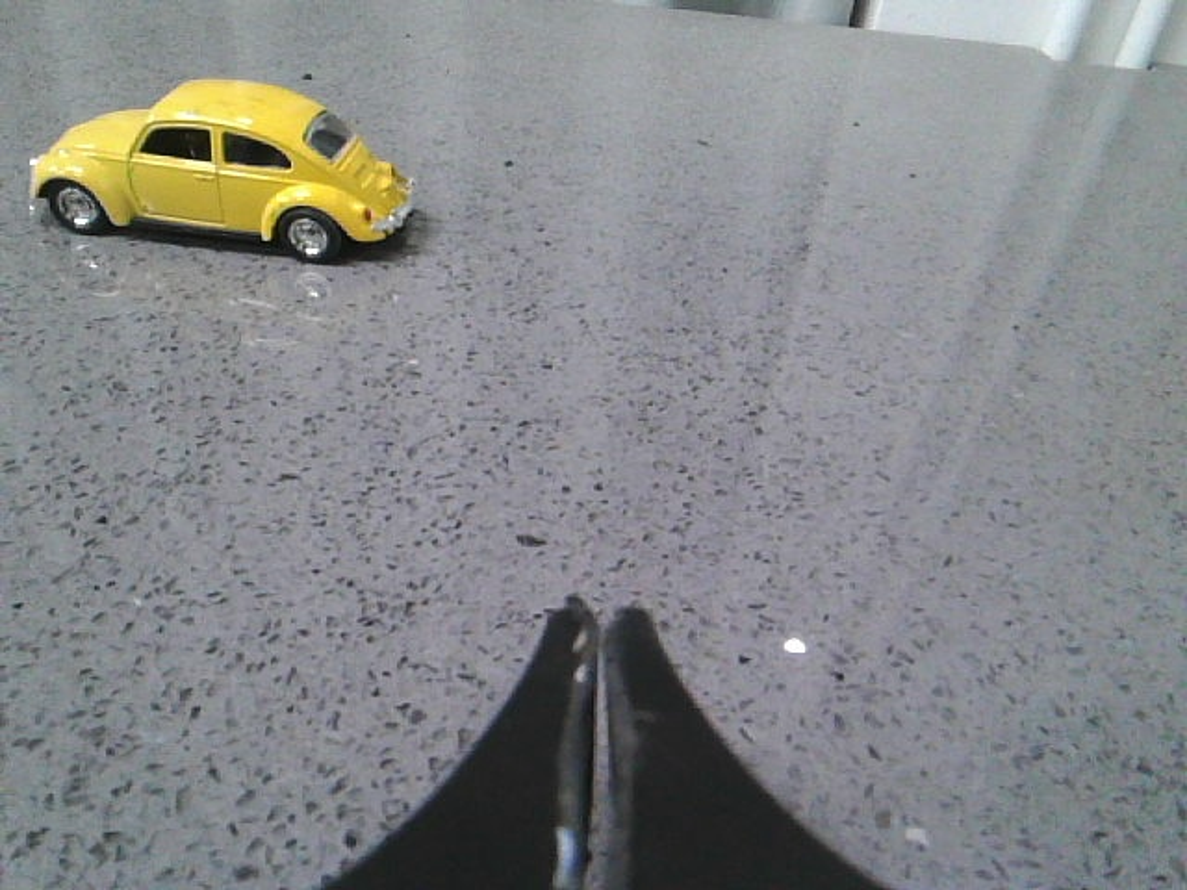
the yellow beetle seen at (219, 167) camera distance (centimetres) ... 26.3
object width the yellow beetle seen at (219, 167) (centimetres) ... 4.5
